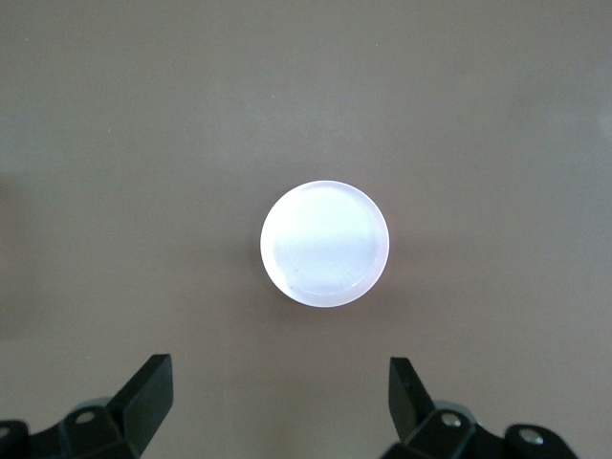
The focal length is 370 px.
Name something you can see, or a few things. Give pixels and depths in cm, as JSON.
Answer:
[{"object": "pink plate", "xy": [325, 245], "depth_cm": 54.1}]

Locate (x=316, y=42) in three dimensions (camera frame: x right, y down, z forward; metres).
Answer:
(0.010, -0.261, 0.509)

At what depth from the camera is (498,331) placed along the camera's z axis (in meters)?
0.562

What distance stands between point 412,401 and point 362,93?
1.557 ft

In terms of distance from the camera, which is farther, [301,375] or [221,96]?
[301,375]

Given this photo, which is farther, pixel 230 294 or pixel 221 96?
pixel 230 294

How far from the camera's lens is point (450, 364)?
0.569m

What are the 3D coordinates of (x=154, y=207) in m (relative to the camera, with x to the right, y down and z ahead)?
(-0.225, -0.035, 0.538)

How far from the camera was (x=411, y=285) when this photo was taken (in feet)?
1.816

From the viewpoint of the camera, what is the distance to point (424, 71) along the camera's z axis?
514mm

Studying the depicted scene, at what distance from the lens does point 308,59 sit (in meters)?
0.512

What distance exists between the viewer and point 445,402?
0.575 m

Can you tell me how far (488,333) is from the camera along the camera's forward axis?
0.563 m

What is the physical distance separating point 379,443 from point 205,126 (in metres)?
0.555

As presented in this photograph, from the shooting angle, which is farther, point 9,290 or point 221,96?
point 9,290

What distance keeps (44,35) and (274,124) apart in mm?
340

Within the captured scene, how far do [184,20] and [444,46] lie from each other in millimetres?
361

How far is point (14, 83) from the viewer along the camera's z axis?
20.30 inches
